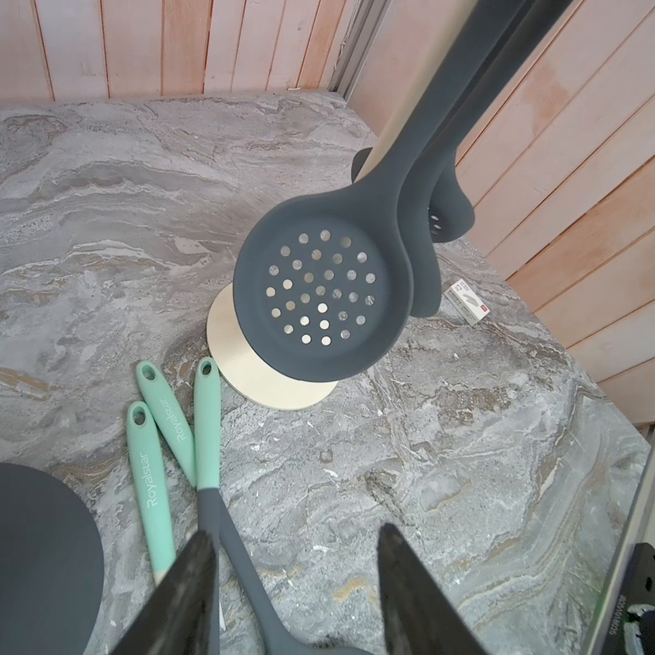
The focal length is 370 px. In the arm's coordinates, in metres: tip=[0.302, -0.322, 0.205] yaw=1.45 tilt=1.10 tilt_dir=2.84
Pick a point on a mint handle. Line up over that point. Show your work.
Mint handle: pixel (155, 387)
Spot straight below the gripper: (199, 580)
Gap right in the image ≈ -0.053 m
Gap up in the image ≈ 0.116 m
Image right, in the arm's axes = (cos(yaw), sin(yaw)) = (cos(1.45), sin(1.45)) = (0.121, 0.993)
Image up, in the arm's axes = (-sin(yaw), cos(yaw)) = (-0.993, 0.121)
Move = gap right × image right + gap up × image up = -0.053 × (0.121, 0.993) + 0.116 × (-0.993, 0.121) = (-0.122, -0.039) m
Target = tip + move = (0.302, -0.322) + (-0.122, -0.039) = (0.180, -0.361) m
Length of the move = √((-0.122)² + (-0.039)²) = 0.128 m
Lined up before moving (within 0.02 m)? 0.128 ≥ 0.02, so no
